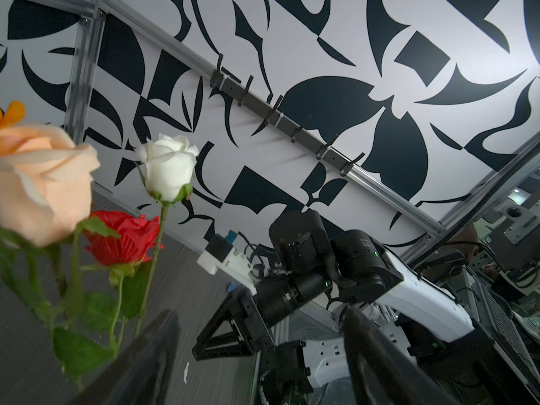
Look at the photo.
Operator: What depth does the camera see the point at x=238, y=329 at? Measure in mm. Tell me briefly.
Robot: Maybe 288 mm.
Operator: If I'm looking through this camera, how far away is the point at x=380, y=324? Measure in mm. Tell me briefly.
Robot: Looks like 457 mm.
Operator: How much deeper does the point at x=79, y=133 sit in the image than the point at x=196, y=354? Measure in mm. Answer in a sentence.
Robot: It's 351 mm farther away.
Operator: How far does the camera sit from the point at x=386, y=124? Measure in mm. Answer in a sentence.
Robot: The point at x=386, y=124 sits about 555 mm away.
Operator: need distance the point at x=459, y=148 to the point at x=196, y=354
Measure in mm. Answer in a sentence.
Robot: That's roughly 679 mm.
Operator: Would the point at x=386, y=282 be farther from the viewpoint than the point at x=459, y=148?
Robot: No.
